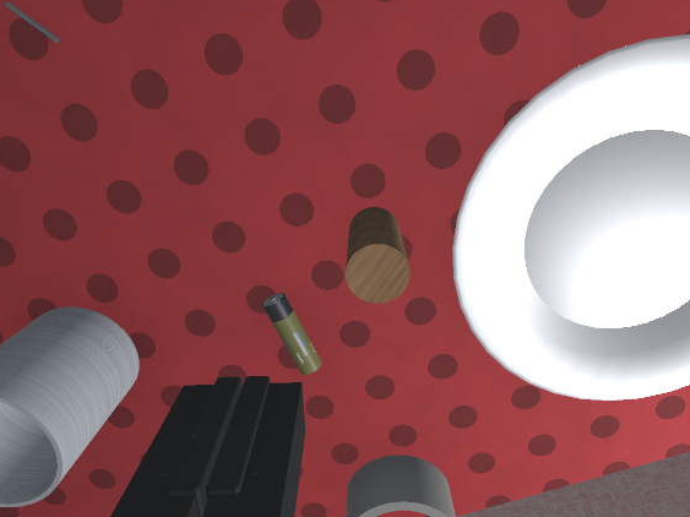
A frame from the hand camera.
For the cylinder at (376, 256) and the mug at (54, 390), whose distance to the camera is larger?
[A] the cylinder
[B] the mug
B
how far behind the plate at (615, 224), depth-wise, is the spot at (634, 408)?
[A] 61 millimeters
[B] 101 millimeters
A
What is the depth value of the spot at (246, 22)?
[A] 531 millimeters
[B] 280 millimeters
B
How much is the distance from the battery at (292, 333) to the plate at (615, 224)?
[A] 391 millimeters
[B] 244 millimeters
B
How far away does the battery at (292, 333) sit from the point where this was shot?
[A] 339 millimeters
[B] 998 millimeters
[C] 582 millimeters
[D] 197 millimeters
A
Tell me the distance from the camera to the spot at (548, 396).
[A] 209 millimeters
[B] 373 millimeters
[C] 666 millimeters
B
I want to know how far the spot at (294, 297) is from the mug at (54, 390).
[A] 163 millimeters
[B] 61 millimeters
[C] 100 millimeters
A
Of the two, the spot at (357, 276) and the spot at (294, 297), which one is farther back?
[A] the spot at (357, 276)
[B] the spot at (294, 297)
B
